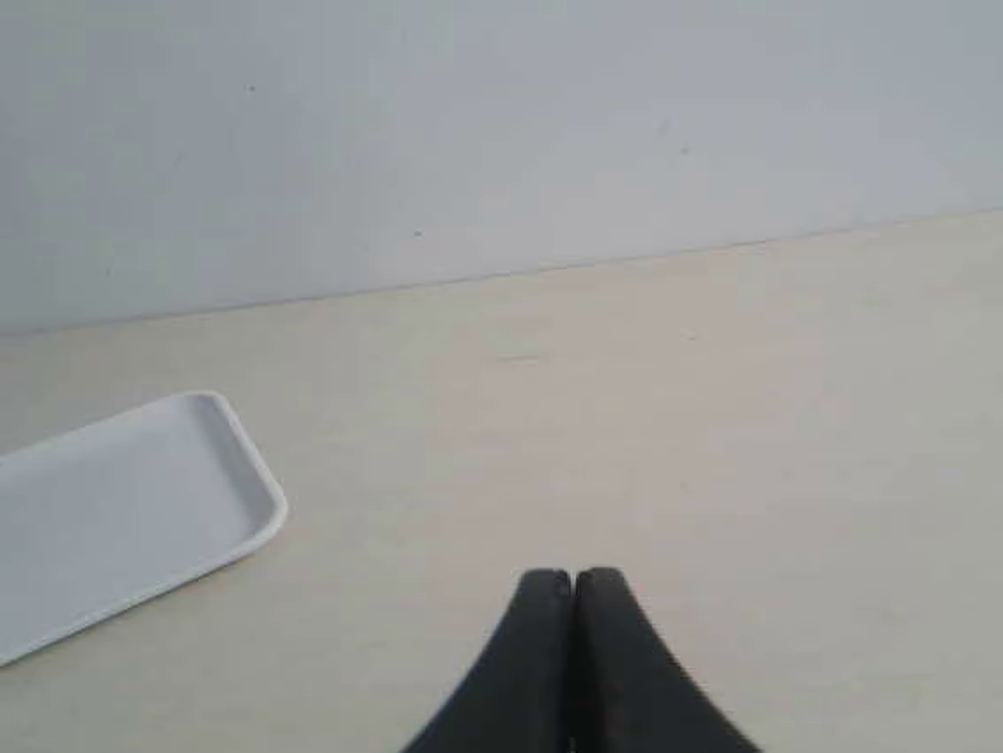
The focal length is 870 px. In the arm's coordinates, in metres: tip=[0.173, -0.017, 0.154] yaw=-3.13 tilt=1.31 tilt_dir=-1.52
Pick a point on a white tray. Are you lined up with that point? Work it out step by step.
White tray: at (116, 514)
Where the gripper would land if it went straight down: below the image
Error right in the image ≈ -0.268 m
Error up in the image ≈ 0.272 m
Image right, in the arm's axes = (cos(yaw), sin(yaw)) = (cos(-3.13), sin(-3.13)) = (-1.000, -0.012)
Image up, in the arm's axes = (-sin(yaw), cos(yaw)) = (0.012, -1.000)
Move = error right × image right + error up × image up = -0.268 × (-1.000, -0.012) + 0.272 × (0.012, -1.000) = (0.271, -0.269) m
New position = tip + move = (0.173, -0.017) + (0.271, -0.269) = (0.444, -0.286) m
Distance to move = √(0.271² + (-0.269)²) = 0.382 m
Lined up (within 0.02 m)? 0.382 ≥ 0.02, so no
